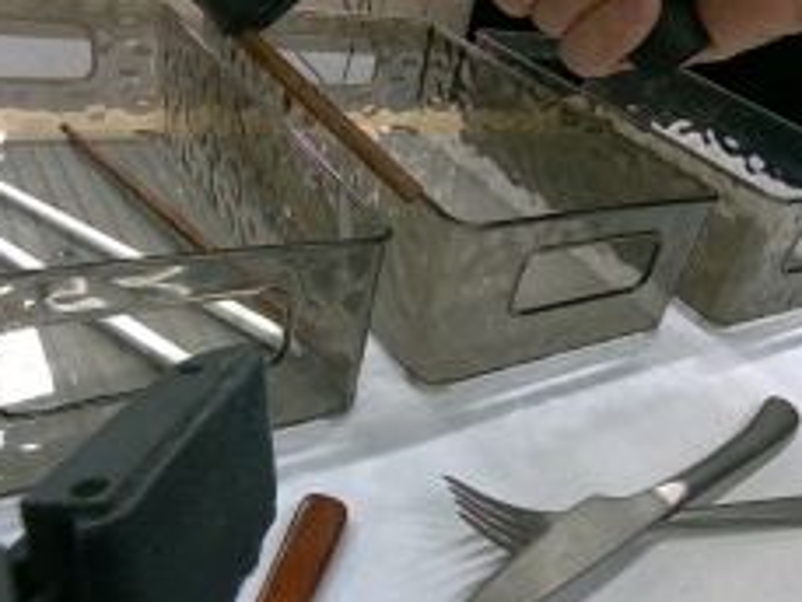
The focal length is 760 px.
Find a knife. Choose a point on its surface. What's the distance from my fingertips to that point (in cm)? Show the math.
Where the fingertips would meet: at (561, 380), depth ≈ 11.4 cm
Knife: at (604, 523), depth ≈ 25.6 cm
Ahead = object depth - fingertip depth = 25.6 - 11.4 = 14.2 cm
Right of the fingertips ≈ 2.6 cm
Down from the fingertips ≈ 5.8 cm
Total distance = sqrt(ahead^2 + right^2 + down^2) = sqrt(14.2^2 + 2.6^2 + 5.8^2) = 15.6 cm
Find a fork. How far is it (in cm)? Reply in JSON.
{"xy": [509, 523], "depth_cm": 25.5}
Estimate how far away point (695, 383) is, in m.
0.359
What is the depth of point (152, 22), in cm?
40.6
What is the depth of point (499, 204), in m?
0.470
